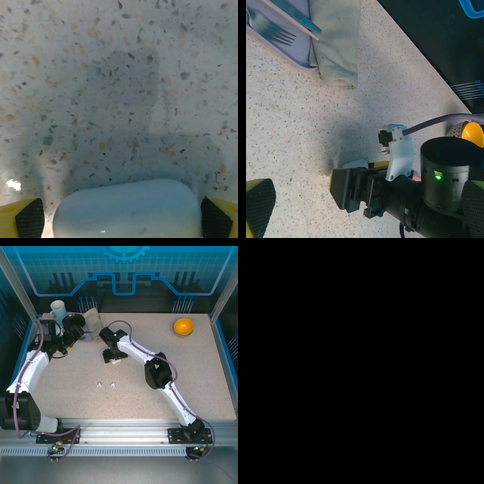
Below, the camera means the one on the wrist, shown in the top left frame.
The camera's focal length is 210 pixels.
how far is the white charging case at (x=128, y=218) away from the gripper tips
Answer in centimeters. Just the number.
1.3
